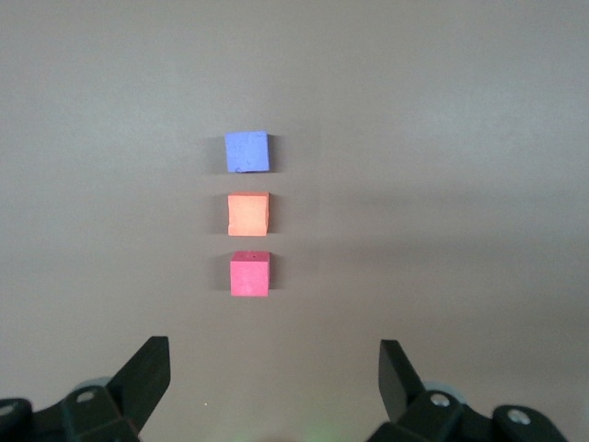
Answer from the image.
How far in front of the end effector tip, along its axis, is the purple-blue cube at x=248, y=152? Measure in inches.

Looking down the gripper's axis, the fingertips are behind the purple-blue cube at x=248, y=152 by 15.2in.

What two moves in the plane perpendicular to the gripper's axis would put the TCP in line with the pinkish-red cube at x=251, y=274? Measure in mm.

The sideways and vertical offset from the gripper's axis to the pinkish-red cube at x=251, y=274 is 64mm to the left and 53mm down.

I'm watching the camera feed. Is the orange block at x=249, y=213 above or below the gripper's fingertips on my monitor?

In the shot, the orange block at x=249, y=213 is above the gripper's fingertips.

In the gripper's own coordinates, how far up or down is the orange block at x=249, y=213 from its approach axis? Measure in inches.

For the arm to point straight at the orange block at x=249, y=213, its up/down shift in the end effector's frame is 1.8in up.

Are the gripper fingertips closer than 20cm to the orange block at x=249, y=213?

No.

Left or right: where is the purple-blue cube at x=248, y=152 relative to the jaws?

With respect to the fingers, the purple-blue cube at x=248, y=152 is located on the left.

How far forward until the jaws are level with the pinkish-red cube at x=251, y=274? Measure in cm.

Along the gripper's pointing direction, the pinkish-red cube at x=251, y=274 lies ahead of the fingertips by 40.5cm.

